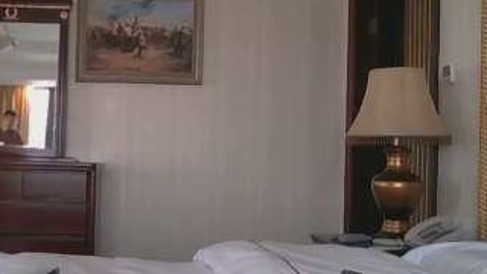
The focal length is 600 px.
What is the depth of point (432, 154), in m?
2.667
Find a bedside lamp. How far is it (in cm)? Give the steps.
Location: (397, 113)
Opposite edges: (376, 69), (418, 196)
Span in the image = √((418 - 376)² + (196 - 69)²) = 134 px
Physical span ≈ 56.3 cm
Distance = focal length × physical span / span in the image = 600 × 56.3 / 134 = 252.1 cm
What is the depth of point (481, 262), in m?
1.576
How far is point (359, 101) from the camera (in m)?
3.685
